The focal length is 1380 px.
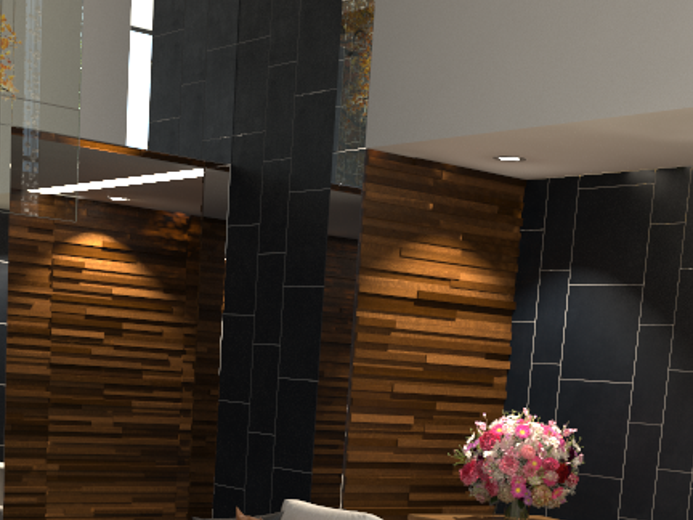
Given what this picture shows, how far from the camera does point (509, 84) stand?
7517mm

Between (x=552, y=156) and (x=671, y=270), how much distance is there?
93 cm

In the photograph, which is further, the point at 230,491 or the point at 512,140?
the point at 230,491

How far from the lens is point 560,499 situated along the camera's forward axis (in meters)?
7.99

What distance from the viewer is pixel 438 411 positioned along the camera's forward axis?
8705mm

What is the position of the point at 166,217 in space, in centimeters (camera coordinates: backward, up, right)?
(-1253, 34, -156)

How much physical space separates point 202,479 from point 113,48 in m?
2.73

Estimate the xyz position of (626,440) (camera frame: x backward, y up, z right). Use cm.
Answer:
(-824, -104, 166)

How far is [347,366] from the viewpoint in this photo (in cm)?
830

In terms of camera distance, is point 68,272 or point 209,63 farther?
point 68,272

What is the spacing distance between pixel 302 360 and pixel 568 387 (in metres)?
1.65

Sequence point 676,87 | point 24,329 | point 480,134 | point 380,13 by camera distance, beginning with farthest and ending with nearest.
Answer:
1. point 24,329
2. point 380,13
3. point 480,134
4. point 676,87

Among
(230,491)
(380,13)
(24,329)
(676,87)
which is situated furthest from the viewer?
(24,329)

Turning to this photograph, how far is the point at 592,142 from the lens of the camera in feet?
25.1

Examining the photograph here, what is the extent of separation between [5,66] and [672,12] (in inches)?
128

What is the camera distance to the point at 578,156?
8132 millimetres

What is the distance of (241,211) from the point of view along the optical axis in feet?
30.5

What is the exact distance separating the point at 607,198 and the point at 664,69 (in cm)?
194

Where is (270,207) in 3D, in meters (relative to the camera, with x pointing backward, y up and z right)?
(-9.05, 0.30, -0.48)

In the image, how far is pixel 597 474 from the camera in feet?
27.5

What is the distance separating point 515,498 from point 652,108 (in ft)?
7.60

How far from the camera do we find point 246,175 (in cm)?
929

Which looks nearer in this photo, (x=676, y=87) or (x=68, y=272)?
(x=676, y=87)
